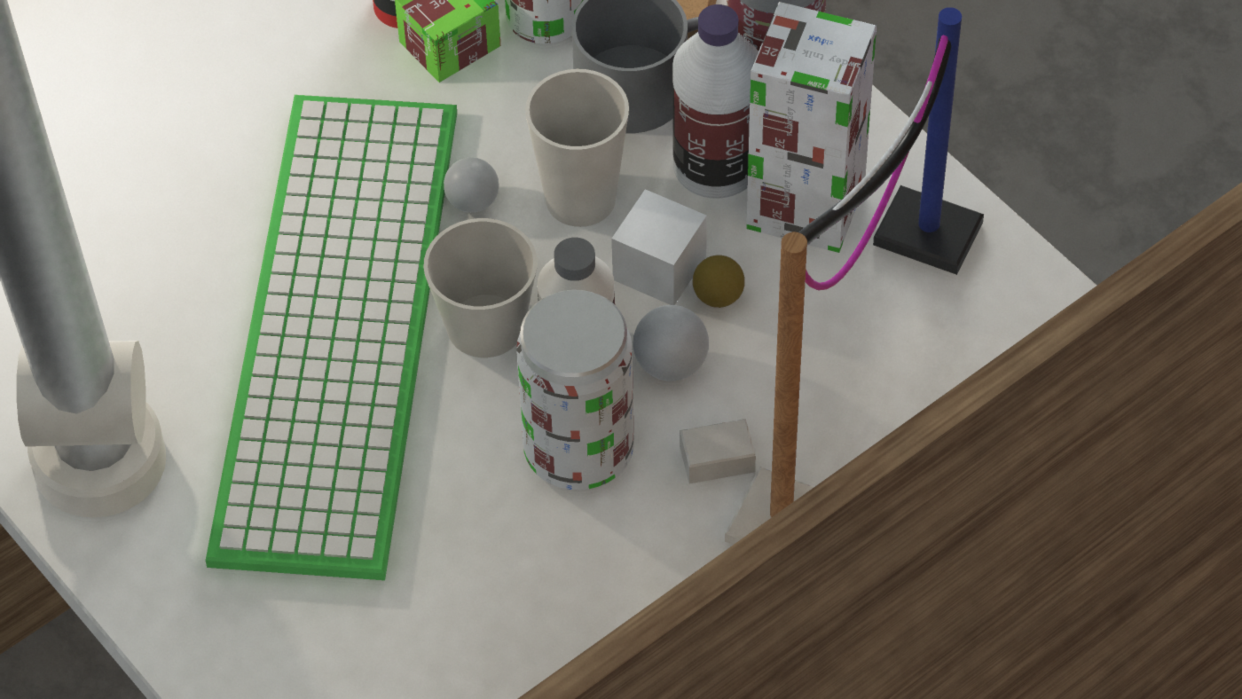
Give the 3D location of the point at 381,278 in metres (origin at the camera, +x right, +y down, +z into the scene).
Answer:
(-0.183, -0.054, 2.549)

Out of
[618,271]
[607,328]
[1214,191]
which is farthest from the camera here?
[1214,191]

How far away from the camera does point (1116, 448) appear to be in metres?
2.130

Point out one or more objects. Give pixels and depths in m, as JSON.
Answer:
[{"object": "box", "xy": [808, 121], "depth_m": 2.459}, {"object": "cup", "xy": [482, 284], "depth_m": 2.546}]

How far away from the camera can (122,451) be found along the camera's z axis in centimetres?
243.3

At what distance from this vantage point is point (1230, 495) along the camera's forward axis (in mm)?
2340

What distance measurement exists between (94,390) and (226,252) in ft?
0.875

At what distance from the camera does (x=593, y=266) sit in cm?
243.6

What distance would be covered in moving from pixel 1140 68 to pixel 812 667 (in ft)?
6.526

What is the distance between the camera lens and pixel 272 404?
2484mm

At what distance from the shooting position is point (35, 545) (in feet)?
7.992

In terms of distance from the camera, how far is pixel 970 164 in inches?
150.14

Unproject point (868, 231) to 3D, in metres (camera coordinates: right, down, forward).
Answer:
(0.175, -0.083, 2.367)

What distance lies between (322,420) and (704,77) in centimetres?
38.3

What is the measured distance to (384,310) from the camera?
2531 mm

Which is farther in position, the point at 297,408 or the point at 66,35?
the point at 66,35

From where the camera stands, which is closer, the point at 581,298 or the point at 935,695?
the point at 935,695

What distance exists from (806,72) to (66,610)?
136.3 centimetres
